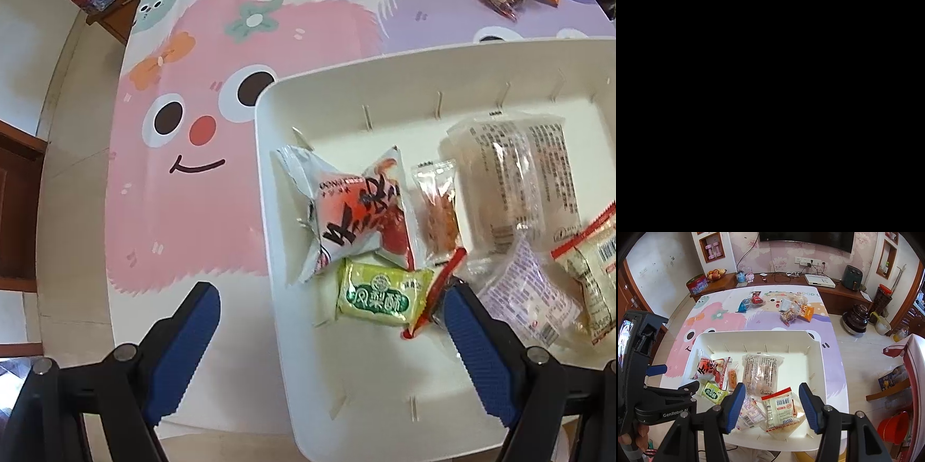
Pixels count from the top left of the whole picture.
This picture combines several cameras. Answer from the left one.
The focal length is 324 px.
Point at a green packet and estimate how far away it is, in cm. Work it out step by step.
Position in the image: (380, 295)
Opposite edges: (337, 284), (425, 299)
Apparent span = √((425 - 337)² + (299 - 284)²) = 89 px
Physical span ≈ 6.5 cm
Depth = focal length × physical span / apparent span = 324 × 6.5 / 89 = 23.7 cm
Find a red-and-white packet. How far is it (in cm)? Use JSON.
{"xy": [356, 213], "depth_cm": 18.7}
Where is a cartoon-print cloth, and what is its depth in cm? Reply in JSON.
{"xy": [204, 66], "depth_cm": 33.2}
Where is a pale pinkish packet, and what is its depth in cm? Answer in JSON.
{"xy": [530, 298], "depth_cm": 16.6}
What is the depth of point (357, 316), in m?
0.236
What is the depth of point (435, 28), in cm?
27.9
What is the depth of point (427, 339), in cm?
22.1
